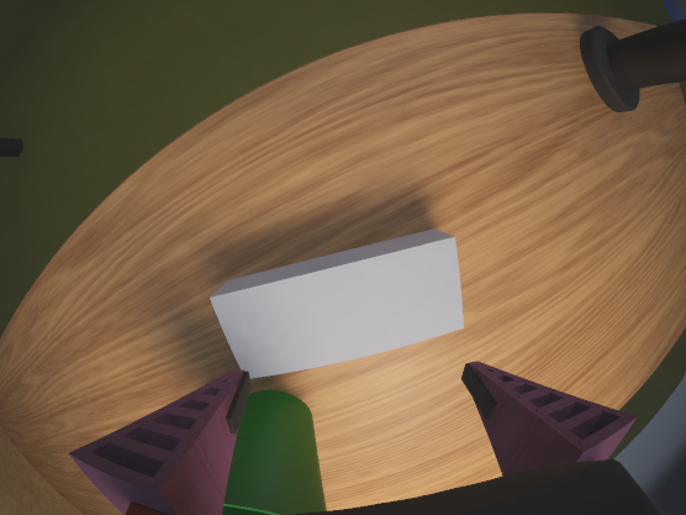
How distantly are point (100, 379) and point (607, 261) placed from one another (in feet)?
1.736

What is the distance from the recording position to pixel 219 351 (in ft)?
0.609

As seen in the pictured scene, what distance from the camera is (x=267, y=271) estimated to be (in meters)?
0.171

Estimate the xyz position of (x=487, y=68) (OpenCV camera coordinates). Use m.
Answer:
(0.104, -0.134, 0.147)

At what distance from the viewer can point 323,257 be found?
0.169 m

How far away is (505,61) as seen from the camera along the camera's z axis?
0.146 m

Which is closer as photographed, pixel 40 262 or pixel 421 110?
pixel 421 110

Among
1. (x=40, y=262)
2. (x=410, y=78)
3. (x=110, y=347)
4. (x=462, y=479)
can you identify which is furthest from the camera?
(x=40, y=262)

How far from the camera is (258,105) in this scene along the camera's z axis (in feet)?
0.486

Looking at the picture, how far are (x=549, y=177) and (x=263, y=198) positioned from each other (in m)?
0.210

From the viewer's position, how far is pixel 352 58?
144 mm

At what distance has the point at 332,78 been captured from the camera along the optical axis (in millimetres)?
147

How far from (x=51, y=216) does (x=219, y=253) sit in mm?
1432

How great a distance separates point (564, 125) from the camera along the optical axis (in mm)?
159

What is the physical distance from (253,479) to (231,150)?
188 mm

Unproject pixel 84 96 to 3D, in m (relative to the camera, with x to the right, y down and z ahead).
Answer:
(-1.092, -0.692, 0.674)

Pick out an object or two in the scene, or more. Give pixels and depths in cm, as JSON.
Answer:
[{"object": "block", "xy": [343, 304], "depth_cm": 14.9}, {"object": "cup", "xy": [274, 460], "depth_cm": 12.5}]

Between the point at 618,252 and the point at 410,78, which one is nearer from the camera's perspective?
the point at 410,78
